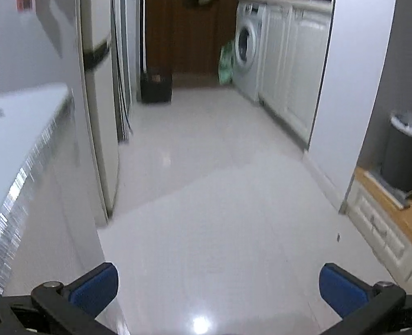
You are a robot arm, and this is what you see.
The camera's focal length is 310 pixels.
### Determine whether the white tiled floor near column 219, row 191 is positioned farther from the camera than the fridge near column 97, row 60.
Yes

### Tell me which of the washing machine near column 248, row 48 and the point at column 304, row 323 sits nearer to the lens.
Closer: the point at column 304, row 323

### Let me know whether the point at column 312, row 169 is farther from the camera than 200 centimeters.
No

